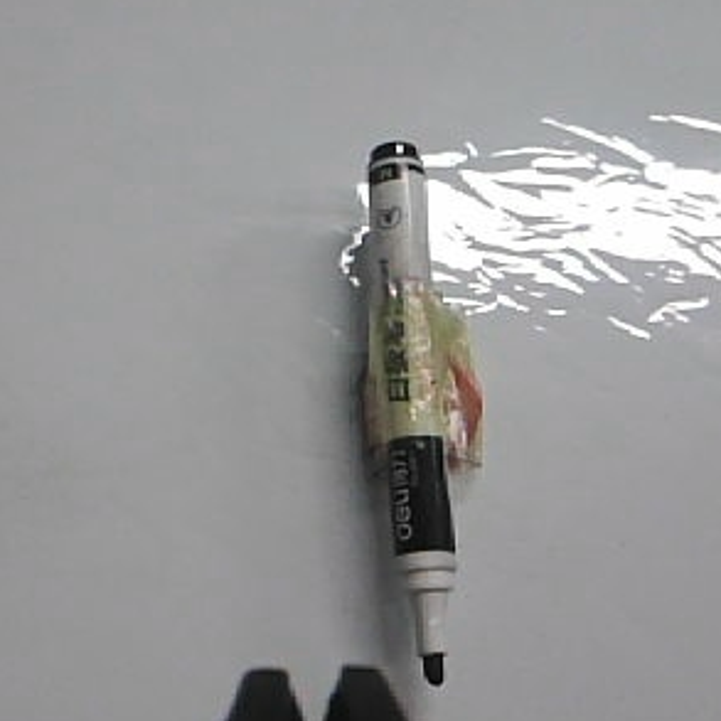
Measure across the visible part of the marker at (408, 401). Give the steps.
Actual size ≈ 13.4 cm
Opposite edges: (388, 144), (432, 684)
Size in pixels = √((432 - 388)² + (684 - 144)²) = 542 px
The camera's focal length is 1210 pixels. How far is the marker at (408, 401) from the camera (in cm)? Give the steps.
Depth = focal length × actual size / size in pixels = 1210 × 13.4 / 542 = 29.9 cm
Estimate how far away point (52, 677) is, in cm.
28.9
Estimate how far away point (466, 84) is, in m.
0.350
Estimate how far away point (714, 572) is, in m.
0.304
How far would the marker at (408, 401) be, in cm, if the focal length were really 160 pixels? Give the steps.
Depth = focal length × actual size / size in pixels = 160 × 13.4 / 542 = 4.0 cm
